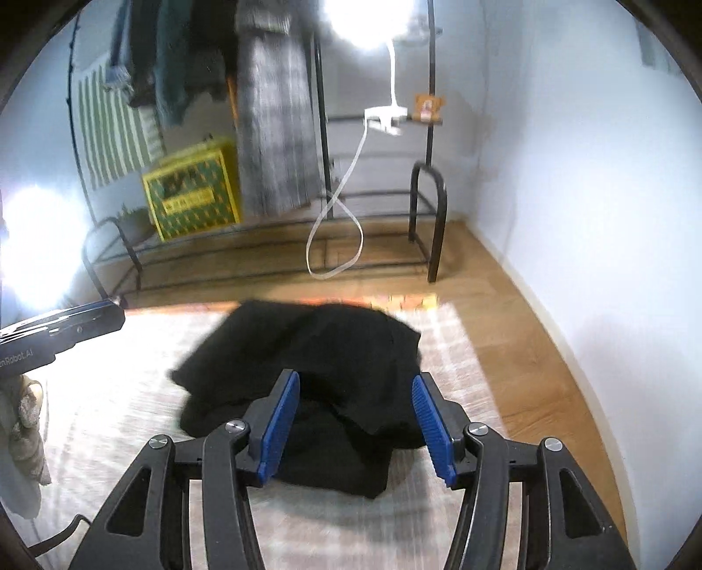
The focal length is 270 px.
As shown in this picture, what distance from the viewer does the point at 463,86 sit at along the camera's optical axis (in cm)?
83.5

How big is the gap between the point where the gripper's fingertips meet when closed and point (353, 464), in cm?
11.6

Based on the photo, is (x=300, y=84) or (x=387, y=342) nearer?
(x=387, y=342)

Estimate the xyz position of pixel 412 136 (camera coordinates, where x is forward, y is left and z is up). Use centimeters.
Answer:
(103.7, -28.6, 74.1)

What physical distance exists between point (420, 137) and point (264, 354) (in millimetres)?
1180

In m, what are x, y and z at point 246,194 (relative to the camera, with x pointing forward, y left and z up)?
(0.611, 0.260, 0.268)

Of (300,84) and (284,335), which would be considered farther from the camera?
(300,84)

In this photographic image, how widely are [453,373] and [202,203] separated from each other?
84.2cm

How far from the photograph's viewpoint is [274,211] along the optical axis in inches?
25.50

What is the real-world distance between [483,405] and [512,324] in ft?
2.170

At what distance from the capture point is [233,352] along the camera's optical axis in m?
0.266

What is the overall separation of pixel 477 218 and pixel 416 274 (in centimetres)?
54.4

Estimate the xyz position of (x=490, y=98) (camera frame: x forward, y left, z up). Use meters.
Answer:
(0.812, -0.622, 0.888)

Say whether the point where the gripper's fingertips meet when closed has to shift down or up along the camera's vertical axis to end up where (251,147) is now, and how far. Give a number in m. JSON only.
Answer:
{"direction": "up", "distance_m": 0.391}

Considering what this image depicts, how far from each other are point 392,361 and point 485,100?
1.281 meters

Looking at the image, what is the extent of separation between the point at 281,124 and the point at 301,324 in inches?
20.58

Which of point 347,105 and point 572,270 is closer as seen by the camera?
point 572,270

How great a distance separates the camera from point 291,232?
3.960ft

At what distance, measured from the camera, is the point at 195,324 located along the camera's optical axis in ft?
1.204

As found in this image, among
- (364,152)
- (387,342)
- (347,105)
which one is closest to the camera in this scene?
(387,342)

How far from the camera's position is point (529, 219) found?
0.807 metres

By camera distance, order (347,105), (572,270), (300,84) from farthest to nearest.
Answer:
(347,105) → (572,270) → (300,84)

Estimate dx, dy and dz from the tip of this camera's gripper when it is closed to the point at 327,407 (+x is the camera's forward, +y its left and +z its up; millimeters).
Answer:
(113, 22, -67)

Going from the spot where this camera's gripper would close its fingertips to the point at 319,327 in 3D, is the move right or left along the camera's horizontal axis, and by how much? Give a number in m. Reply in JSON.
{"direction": "left", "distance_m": 0.033}

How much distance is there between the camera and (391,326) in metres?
0.283

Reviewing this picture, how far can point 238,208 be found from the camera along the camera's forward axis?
789 mm

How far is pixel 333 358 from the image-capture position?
10.09 inches
